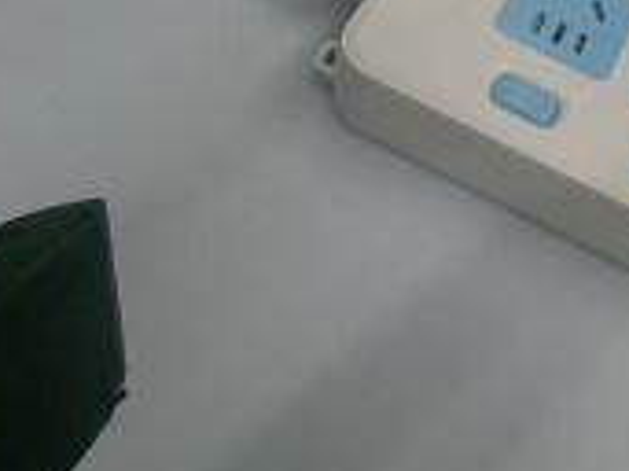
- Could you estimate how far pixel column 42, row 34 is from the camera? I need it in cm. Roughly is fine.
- 24 cm
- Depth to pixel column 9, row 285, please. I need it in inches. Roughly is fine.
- 3 in
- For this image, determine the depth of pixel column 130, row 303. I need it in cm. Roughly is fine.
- 20 cm
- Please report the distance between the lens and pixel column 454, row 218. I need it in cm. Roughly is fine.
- 22 cm
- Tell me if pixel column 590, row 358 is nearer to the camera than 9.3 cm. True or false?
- false
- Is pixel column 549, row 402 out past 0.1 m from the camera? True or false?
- true
